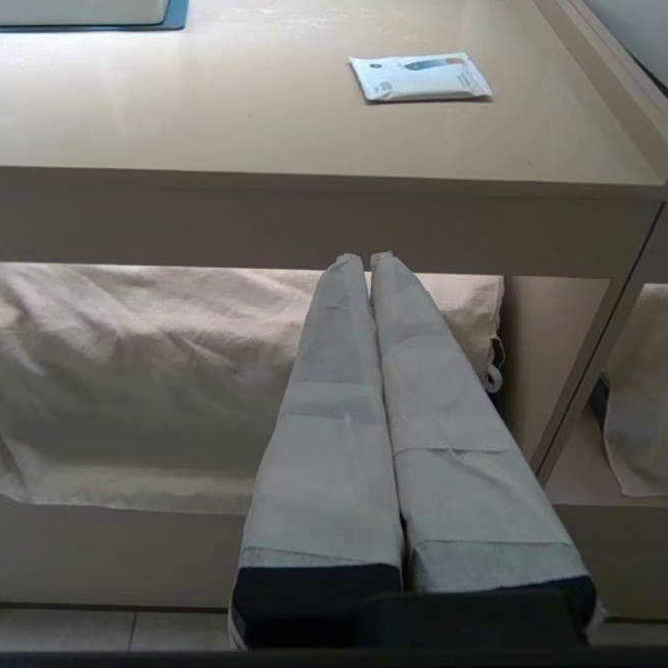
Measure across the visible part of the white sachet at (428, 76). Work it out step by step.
Actual size: about 12.3 cm
Edges: (359, 80), (481, 74)
Size in pixels = sqrt((481 - 359)^2 + (80 - 74)^2) = 122 px
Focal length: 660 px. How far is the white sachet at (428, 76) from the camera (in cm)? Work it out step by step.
Distance from the camera = focal length * actual size / size in pixels = 660 * 12.3 / 122 = 66.5 cm
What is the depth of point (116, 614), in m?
1.151
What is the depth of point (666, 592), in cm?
106.6
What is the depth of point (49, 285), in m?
0.871
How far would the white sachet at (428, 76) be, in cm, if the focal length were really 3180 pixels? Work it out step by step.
Distance from the camera = focal length * actual size / size in pixels = 3180 * 12.3 / 122 = 320.6 cm
